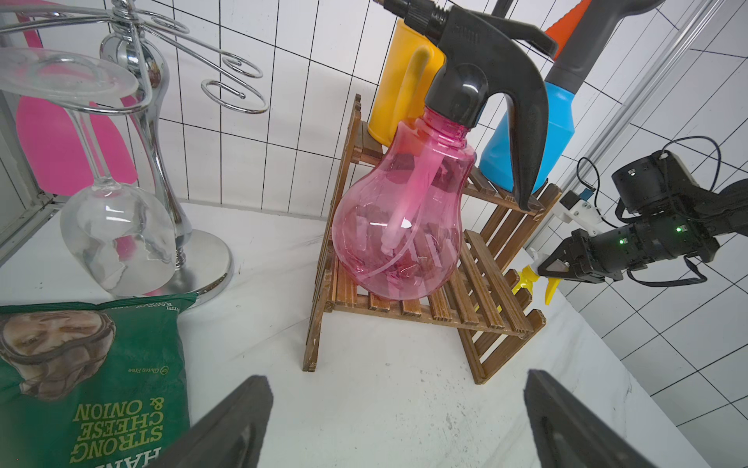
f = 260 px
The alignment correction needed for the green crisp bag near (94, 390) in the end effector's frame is 26 cm left and 13 cm down.
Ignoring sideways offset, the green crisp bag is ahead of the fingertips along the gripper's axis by 9 cm.
